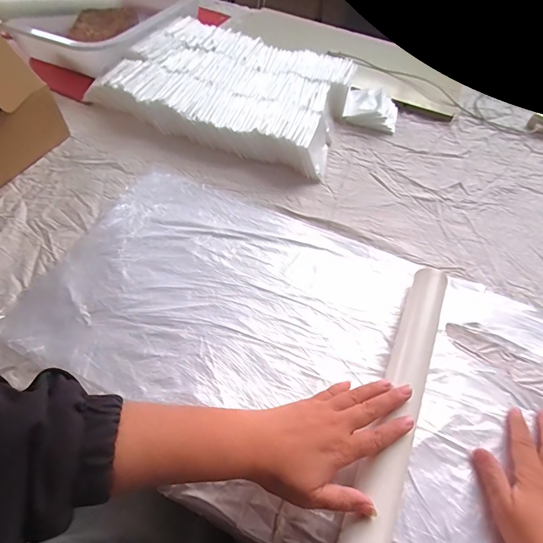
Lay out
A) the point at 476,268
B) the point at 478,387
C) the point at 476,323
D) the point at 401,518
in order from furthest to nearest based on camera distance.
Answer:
1. the point at 476,268
2. the point at 476,323
3. the point at 478,387
4. the point at 401,518

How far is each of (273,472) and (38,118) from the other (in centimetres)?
53.6

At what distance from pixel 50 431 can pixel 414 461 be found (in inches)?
12.16

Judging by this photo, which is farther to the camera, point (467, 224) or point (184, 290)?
point (467, 224)

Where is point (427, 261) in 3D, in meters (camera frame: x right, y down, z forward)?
(0.209, -0.013, 0.481)

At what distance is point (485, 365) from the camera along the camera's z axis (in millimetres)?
403

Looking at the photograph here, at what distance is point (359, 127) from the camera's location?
651 mm

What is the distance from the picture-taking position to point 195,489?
12.77 inches

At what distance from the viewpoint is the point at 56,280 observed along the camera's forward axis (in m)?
0.426

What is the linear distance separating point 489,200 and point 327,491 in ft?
1.623

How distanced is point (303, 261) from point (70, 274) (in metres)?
0.286

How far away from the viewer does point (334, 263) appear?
47.2cm

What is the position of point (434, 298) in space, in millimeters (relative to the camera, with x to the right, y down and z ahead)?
(188, 31, 415)

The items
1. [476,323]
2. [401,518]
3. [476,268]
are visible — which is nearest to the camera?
[401,518]

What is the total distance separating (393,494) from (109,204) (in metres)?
0.472

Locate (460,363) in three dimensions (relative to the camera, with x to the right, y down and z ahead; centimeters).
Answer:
(21.1, 10.2, 40.1)

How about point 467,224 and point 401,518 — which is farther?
point 467,224

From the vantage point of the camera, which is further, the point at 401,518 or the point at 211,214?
the point at 211,214

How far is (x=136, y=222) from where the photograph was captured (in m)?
0.484

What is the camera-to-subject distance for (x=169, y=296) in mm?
429

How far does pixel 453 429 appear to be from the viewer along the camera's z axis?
361 millimetres

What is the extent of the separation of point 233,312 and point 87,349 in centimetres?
16.0

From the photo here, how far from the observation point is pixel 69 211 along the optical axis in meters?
0.491
